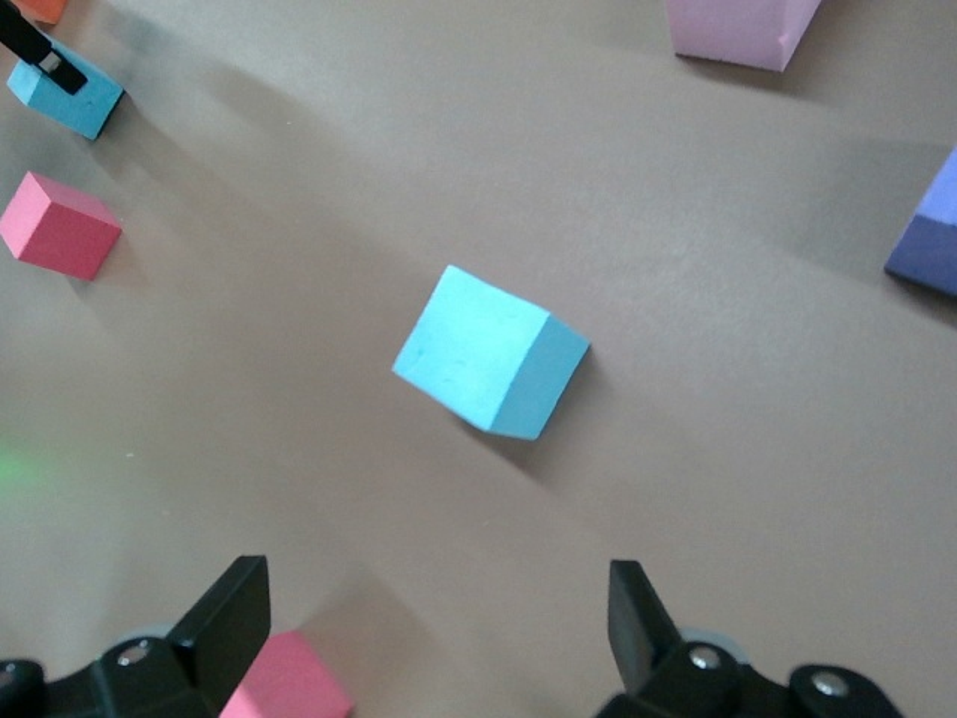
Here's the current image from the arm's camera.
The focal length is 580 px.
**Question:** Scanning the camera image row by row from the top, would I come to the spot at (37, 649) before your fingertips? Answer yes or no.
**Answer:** no

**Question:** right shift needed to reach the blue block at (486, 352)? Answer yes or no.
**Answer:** yes

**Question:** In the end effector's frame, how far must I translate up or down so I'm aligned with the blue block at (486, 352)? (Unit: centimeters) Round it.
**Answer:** up by 5 centimeters

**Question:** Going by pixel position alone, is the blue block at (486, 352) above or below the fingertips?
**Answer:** above

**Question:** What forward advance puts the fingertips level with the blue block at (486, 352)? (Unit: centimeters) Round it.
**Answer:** 11 centimeters

